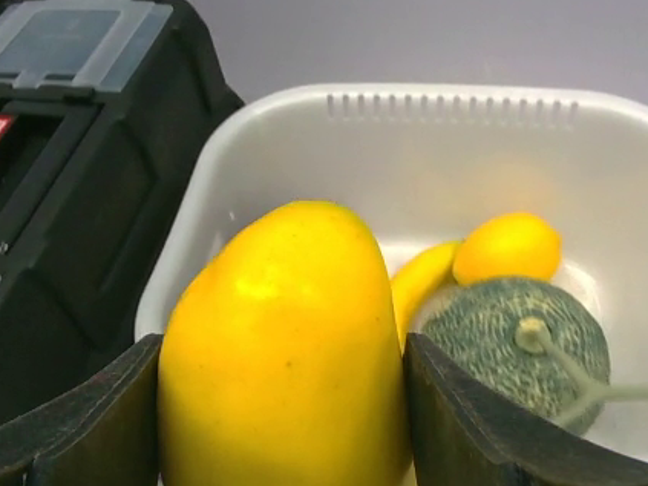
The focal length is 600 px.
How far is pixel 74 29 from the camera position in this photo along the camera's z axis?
44.0cm

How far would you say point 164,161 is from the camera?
406 millimetres

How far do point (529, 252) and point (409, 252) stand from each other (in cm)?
11.0

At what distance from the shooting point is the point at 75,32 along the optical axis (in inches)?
17.20

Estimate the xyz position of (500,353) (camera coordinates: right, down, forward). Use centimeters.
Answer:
(10.3, 6.4, 34.9)

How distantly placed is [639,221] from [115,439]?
42.6cm

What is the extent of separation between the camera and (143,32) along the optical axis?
0.429 metres

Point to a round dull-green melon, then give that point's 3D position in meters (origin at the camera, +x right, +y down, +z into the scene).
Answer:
(513, 350), at (0.111, 0.063, 0.349)

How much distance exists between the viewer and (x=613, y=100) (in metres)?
0.422

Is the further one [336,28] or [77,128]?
[336,28]

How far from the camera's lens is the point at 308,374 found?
0.109m

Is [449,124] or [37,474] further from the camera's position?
[449,124]

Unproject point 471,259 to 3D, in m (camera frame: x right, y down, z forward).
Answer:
(0.114, 0.013, 0.469)

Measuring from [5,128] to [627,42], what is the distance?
1.443 ft

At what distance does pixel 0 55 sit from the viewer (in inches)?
16.82

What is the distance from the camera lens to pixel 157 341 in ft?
0.453

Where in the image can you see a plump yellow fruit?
[282, 483]

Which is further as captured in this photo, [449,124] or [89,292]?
[449,124]

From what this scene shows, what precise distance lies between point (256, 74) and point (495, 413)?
556mm
